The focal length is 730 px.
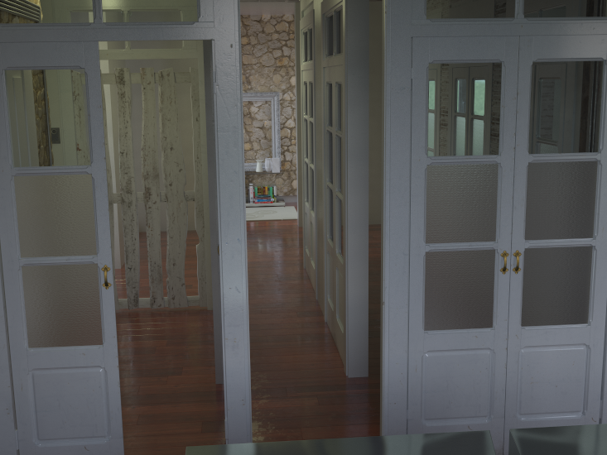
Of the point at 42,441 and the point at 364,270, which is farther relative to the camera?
the point at 364,270

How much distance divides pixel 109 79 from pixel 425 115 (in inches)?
136

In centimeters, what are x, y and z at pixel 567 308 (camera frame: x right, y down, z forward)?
(135, 42, 378)

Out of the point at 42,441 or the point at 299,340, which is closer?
the point at 42,441

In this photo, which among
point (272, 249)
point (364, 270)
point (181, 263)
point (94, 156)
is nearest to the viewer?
point (94, 156)

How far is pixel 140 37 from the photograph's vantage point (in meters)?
3.28

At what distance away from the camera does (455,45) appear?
344 cm

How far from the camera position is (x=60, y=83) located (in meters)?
3.31

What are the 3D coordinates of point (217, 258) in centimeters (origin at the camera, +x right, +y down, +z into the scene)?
(-56, 20, 474)

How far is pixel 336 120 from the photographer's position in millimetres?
5212

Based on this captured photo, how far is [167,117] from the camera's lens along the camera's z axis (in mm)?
6169

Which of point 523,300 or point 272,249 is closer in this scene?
point 523,300

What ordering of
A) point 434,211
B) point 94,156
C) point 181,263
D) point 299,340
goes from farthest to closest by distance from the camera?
point 181,263 → point 299,340 → point 434,211 → point 94,156

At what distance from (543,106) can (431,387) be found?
4.96ft

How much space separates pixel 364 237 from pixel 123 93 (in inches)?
102

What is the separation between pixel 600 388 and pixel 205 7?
2.77 m

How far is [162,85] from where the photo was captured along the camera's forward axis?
6114 millimetres

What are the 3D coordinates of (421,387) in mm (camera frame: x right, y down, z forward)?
(605, 818, 3775)

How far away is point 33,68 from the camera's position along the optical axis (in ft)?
10.8

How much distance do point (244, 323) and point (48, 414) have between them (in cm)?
107

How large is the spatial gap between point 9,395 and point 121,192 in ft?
9.62

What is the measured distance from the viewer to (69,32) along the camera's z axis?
3.25 metres

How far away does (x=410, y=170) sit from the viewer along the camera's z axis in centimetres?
356
